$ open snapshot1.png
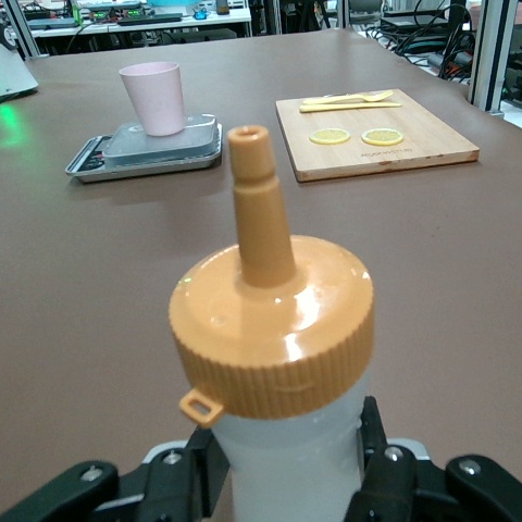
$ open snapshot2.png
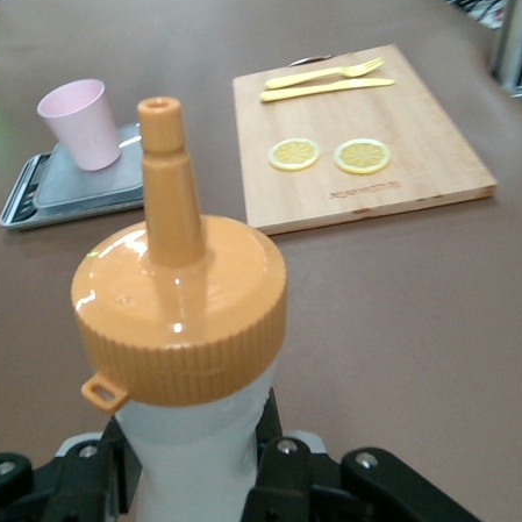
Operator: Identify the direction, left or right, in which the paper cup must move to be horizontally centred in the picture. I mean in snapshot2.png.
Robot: Right.
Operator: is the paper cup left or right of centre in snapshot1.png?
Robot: Left.
